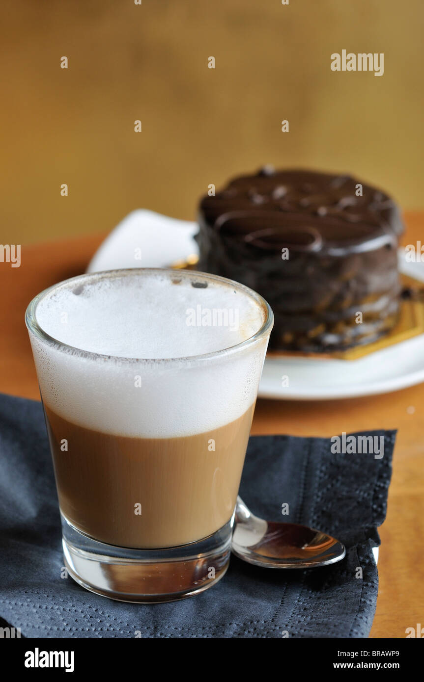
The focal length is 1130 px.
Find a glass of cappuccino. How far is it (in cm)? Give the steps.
Pixel: (149, 421)
Edges: (146, 601), (149, 269)
Size in the image = √((149 − 146)² + (601 − 269)²) = 332 px
True size ≈ 9.8 cm
Depth = focal length × true size ÷ size in the image = 1130 × 9.8 ÷ 332 = 33.4 cm
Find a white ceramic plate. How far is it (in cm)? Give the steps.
Pixel: (298, 371)
Edges: (112, 232), (397, 390)
Size in the image = √((397 − 112)² + (390 − 232)²) = 326 px
True size ≈ 14.3 cm
Depth = focal length × true size ÷ size in the image = 1130 × 14.3 ÷ 326 = 49.6 cm
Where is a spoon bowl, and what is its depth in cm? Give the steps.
Pixel: (282, 542)
Edges: (234, 531), (343, 556)
Size in the image = √((343 − 234)² + (556 − 531)²) = 112 px
True size ≈ 3.5 cm
Depth = focal length × true size ÷ size in the image = 1130 × 3.5 ÷ 112 = 35.3 cm
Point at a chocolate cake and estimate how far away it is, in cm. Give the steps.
Pixel: (308, 254)
Edges: (204, 197), (397, 311)
Size in the image = √((397 − 204)² + (311 − 197)²) = 224 px
True size ≈ 10.2 cm
Depth = focal length × true size ÷ size in the image = 1130 × 10.2 ÷ 224 = 51.5 cm
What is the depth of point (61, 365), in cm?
31.8
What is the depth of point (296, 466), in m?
0.380
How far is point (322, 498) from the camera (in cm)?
36.9
